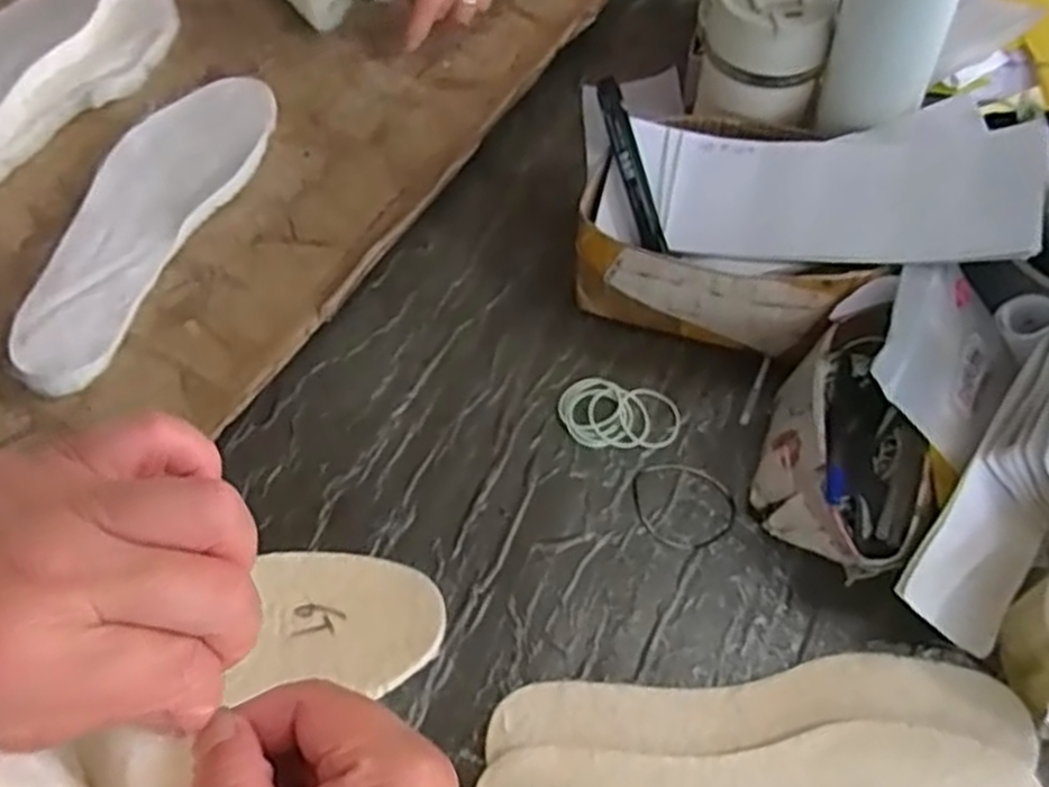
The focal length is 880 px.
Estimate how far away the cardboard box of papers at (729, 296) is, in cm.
60.1
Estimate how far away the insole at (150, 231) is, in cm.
63.1
